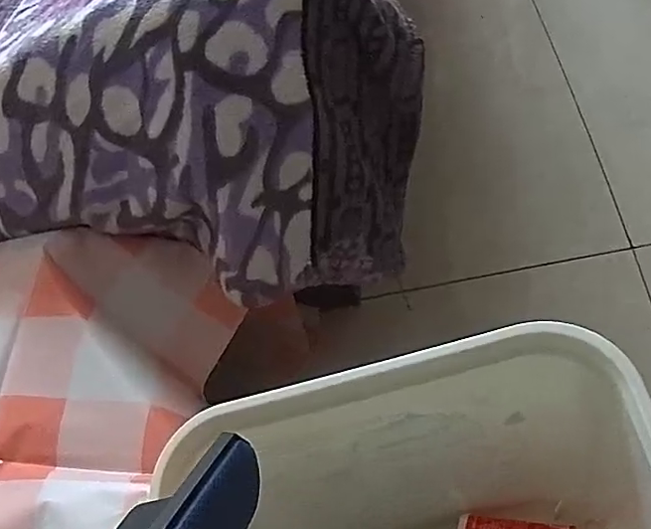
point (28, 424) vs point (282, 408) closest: point (282, 408)
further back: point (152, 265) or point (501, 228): point (501, 228)
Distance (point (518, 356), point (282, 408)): 4.3 in
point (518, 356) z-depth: 10.1 in
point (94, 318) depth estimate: 15.0 in
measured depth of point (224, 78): 14.5 in
